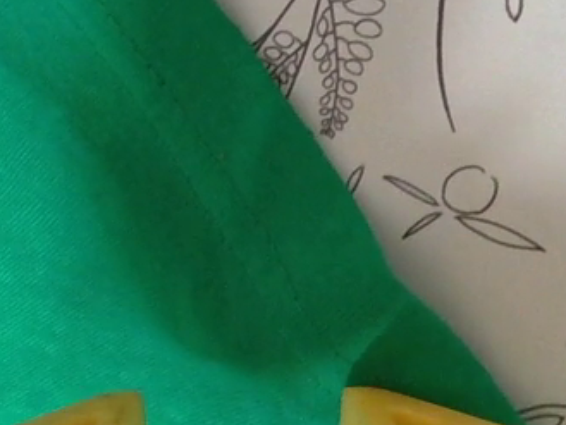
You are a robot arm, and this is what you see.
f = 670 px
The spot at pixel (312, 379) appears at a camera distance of 0.099 m.
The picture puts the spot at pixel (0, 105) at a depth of 0.107 m.
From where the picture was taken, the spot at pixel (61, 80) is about 0.102 m away.
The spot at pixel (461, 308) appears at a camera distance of 0.092 m.
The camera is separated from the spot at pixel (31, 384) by 0.122 m.
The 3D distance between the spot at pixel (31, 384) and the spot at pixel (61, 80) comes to 0.057 m.
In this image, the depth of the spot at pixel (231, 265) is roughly 0.100 m.
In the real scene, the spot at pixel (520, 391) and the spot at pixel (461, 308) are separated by 0.013 m, point to point.
